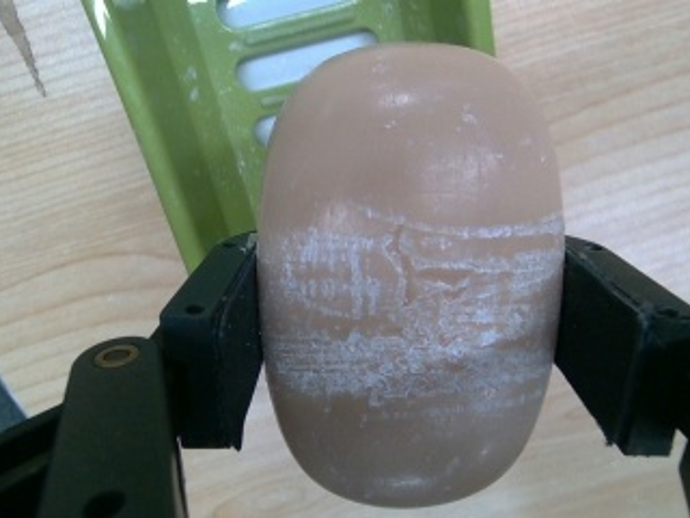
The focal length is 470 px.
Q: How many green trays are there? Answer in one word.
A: One
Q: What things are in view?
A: Soap bar, green slotted dish, black gripper, wooden surface
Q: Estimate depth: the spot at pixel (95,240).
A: 6.6 in.
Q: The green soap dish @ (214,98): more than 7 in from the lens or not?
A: No.
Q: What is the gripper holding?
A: The gripper is holding a tan oval bar of soap.
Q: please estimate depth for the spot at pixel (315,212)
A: 2.7 in.
